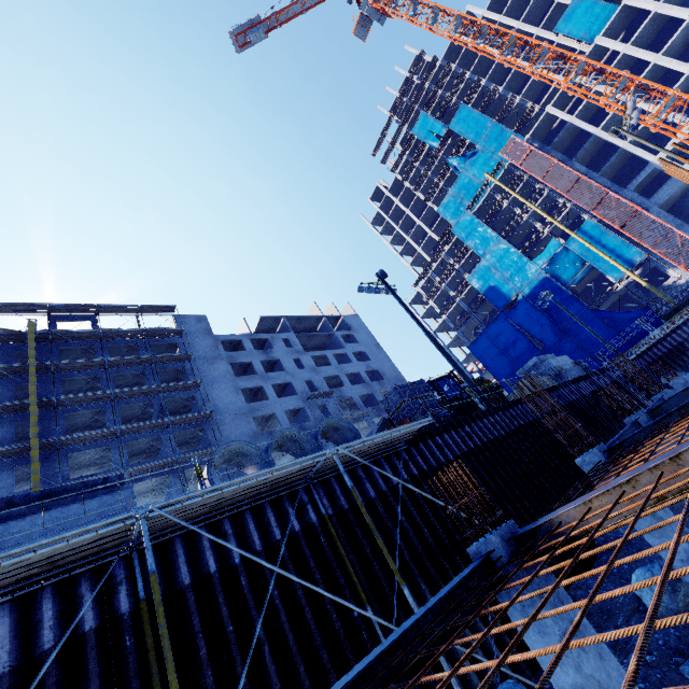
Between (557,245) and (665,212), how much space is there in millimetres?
10851

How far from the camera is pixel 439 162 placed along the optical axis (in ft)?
219

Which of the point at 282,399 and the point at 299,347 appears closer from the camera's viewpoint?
the point at 282,399

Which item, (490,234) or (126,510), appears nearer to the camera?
(126,510)

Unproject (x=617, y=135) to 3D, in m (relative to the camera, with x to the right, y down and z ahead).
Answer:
(18.84, -14.45, 23.78)

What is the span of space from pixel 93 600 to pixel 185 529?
5.50 ft

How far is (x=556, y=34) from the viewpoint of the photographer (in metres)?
49.6

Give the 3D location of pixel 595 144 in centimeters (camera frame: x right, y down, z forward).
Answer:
(3345, -2658, 4584)

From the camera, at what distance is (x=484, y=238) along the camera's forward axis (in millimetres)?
53875

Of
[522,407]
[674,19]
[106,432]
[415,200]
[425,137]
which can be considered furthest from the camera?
[415,200]

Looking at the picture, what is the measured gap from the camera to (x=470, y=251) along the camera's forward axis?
190 feet

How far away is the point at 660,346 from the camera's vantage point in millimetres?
34469

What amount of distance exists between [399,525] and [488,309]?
182ft

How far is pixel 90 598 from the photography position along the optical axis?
5801 mm

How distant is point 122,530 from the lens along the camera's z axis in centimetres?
602

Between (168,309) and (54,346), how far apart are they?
12.0 m

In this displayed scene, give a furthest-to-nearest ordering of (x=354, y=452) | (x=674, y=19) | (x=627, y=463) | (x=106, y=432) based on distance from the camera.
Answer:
(x=674, y=19), (x=106, y=432), (x=354, y=452), (x=627, y=463)

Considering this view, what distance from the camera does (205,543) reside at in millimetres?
7156

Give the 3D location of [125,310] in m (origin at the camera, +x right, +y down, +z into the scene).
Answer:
(-25.38, -3.93, 39.91)

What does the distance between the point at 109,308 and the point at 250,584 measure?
135ft

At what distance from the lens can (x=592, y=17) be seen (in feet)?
149

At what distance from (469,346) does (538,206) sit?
22.8 m
